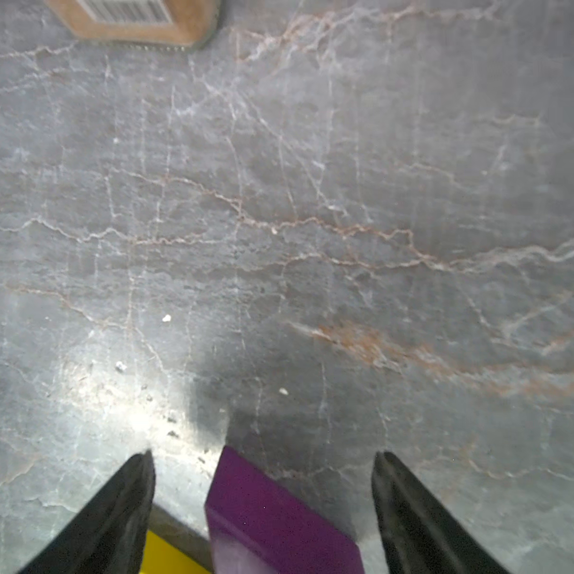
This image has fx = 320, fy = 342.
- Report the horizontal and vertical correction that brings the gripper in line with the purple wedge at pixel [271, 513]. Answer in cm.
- Translate 0.2 cm right and 1.6 cm down.
